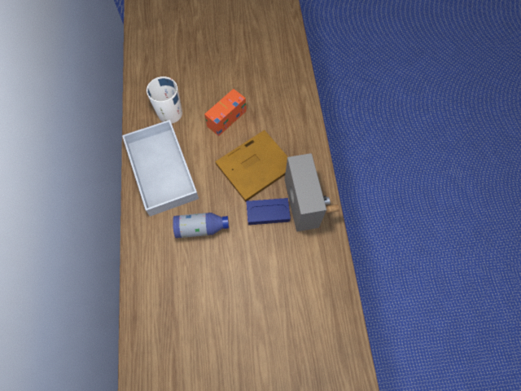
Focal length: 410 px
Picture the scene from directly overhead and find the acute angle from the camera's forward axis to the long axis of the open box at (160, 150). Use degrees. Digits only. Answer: 22
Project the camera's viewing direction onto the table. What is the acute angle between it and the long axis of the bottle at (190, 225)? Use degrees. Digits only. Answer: 84
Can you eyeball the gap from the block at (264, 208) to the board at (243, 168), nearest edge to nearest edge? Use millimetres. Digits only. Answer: 6
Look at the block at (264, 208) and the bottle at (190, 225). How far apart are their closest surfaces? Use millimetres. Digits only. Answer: 46
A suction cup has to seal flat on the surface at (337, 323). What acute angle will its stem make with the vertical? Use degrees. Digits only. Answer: 0
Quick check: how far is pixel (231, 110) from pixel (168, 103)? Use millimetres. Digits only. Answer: 158
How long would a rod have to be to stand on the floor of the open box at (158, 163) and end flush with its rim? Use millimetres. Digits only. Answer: 38
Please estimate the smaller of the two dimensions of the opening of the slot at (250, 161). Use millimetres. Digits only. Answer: 21
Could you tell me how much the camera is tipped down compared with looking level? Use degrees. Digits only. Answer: 67
